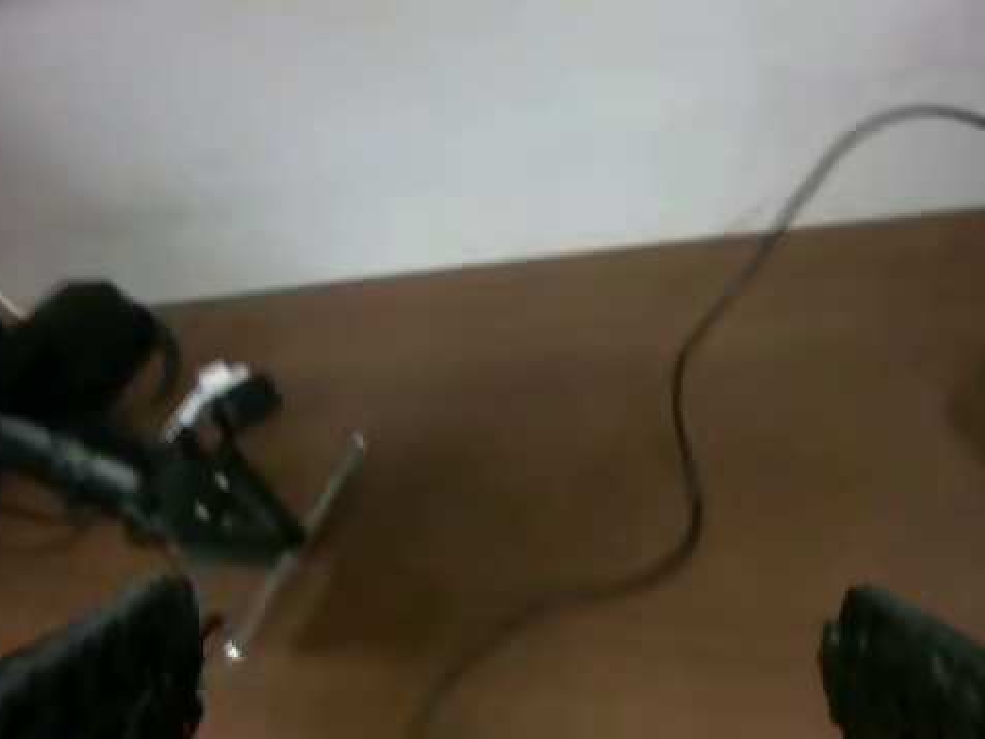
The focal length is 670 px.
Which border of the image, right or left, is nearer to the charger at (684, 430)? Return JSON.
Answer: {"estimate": "right"}
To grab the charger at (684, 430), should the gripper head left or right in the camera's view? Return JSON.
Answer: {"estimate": "right"}
